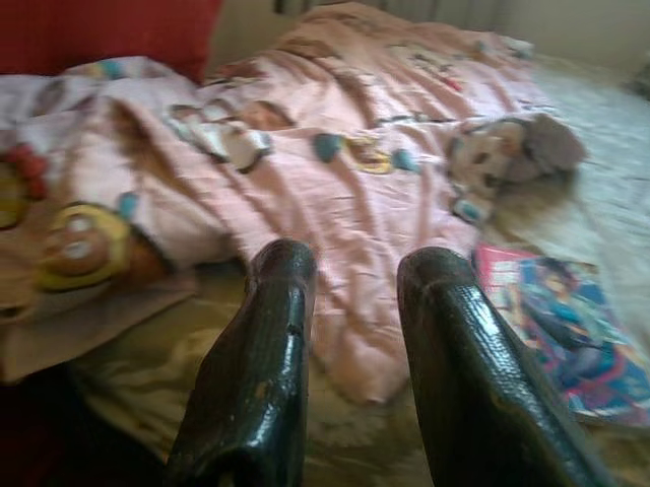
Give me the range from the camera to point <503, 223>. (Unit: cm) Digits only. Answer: 55.6
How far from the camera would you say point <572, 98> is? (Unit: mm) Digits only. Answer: 1066
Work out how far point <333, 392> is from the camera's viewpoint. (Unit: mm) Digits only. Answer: 354
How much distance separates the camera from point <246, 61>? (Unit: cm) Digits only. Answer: 83.7
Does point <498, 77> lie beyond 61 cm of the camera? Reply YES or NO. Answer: YES
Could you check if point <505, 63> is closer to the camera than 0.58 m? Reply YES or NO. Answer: NO
